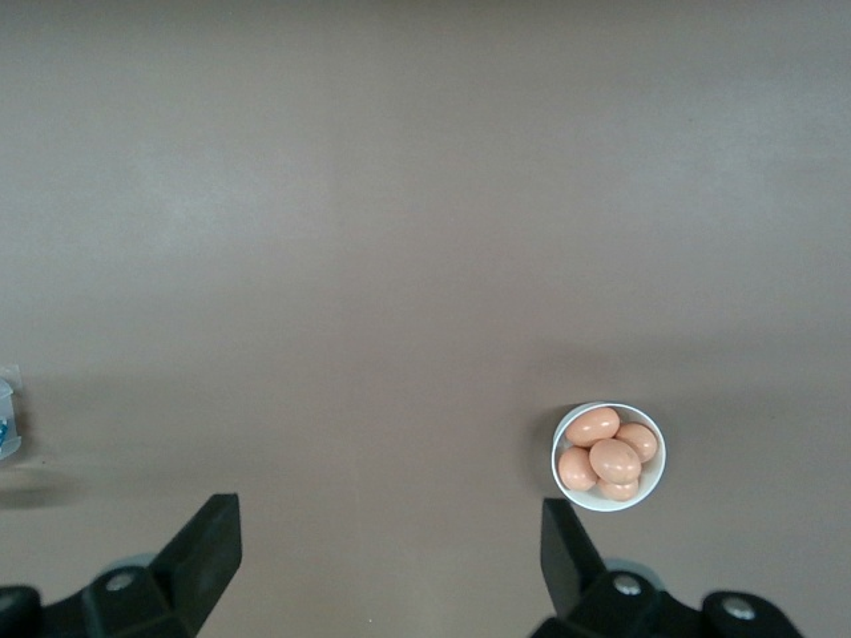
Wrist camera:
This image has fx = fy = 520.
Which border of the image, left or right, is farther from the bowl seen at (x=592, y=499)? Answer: left
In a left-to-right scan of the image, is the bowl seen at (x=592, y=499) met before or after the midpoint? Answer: after
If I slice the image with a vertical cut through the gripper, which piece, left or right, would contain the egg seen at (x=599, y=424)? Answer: right
